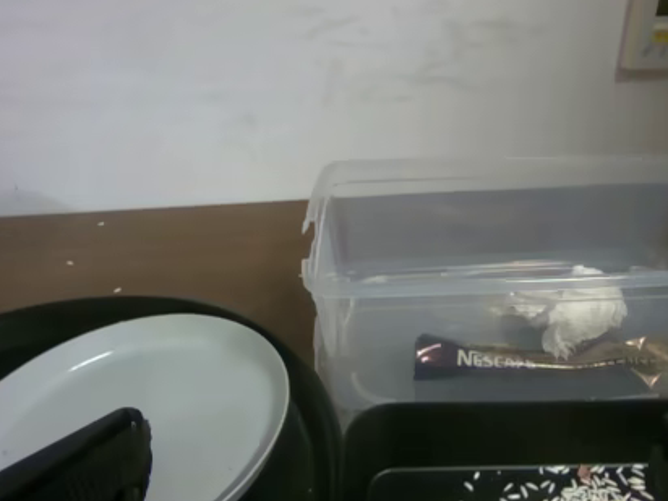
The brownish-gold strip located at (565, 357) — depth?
about 30.6 centimeters
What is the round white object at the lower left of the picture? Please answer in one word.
Plate
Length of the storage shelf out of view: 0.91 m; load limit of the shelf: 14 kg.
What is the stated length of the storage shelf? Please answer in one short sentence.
The stated length of the storage shelf is 0.91 m.
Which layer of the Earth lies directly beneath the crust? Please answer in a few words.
The mantle
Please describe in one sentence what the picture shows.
The picture shows a white plate in a dark round container, a clear plastic box holding a Nescafé sachet and a crumpled white item, and a black tray with scattered white grains, all in front of a pale wall.
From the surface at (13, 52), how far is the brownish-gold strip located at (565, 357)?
about 58.2 centimeters
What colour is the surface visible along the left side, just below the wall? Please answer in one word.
Brown
